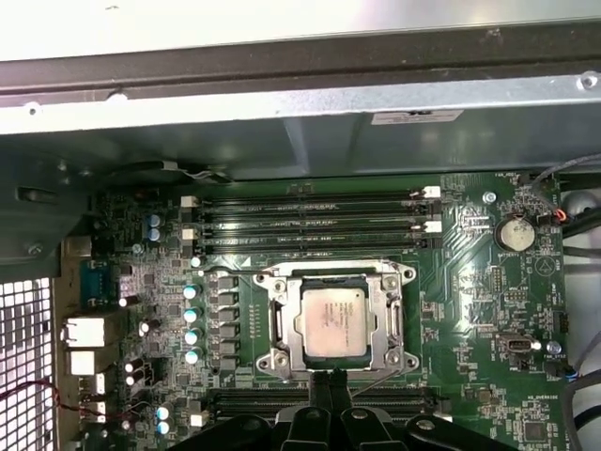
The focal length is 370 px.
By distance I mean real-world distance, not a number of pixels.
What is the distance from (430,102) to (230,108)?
49mm

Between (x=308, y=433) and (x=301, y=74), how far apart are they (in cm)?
9.3

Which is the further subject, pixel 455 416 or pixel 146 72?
pixel 455 416

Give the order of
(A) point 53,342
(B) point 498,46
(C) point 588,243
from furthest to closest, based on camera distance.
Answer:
(C) point 588,243 → (A) point 53,342 → (B) point 498,46

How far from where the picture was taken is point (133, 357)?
0.804 feet

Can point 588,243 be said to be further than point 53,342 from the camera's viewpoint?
Yes

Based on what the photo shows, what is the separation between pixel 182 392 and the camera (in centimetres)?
24.3

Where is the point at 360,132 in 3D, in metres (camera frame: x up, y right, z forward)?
(0.039, 0.024, 0.146)

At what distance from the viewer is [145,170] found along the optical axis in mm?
205

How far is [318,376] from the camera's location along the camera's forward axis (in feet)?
0.472

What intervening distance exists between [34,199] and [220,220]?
0.335 feet

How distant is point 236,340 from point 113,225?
0.112 m

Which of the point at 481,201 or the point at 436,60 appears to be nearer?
the point at 436,60

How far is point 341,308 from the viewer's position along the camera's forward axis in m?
0.229

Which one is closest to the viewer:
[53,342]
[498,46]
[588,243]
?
[498,46]

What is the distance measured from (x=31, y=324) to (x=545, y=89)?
0.805 feet

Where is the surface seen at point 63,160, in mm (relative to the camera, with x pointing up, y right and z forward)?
(34, -112, 175)

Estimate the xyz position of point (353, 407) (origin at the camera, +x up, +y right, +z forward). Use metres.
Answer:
(-0.056, 0.017, 0.118)

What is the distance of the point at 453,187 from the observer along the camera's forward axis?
0.234m

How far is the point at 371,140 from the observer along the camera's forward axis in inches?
6.23

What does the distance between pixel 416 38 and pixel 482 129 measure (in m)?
0.072

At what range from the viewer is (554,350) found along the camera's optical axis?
0.739 ft

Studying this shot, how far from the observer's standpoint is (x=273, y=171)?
22.0cm
